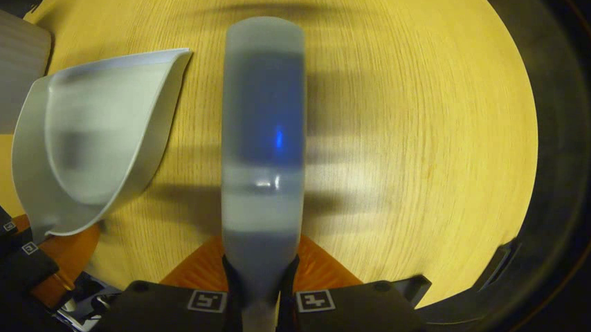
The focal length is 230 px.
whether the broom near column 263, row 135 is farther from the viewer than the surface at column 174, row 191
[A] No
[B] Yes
A
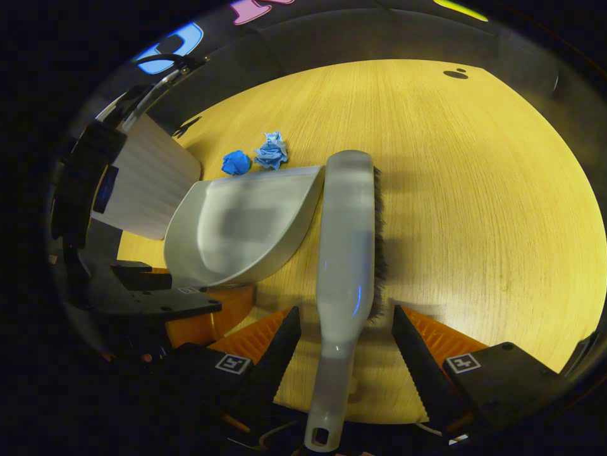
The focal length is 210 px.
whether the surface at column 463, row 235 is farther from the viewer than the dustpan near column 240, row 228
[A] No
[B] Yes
A
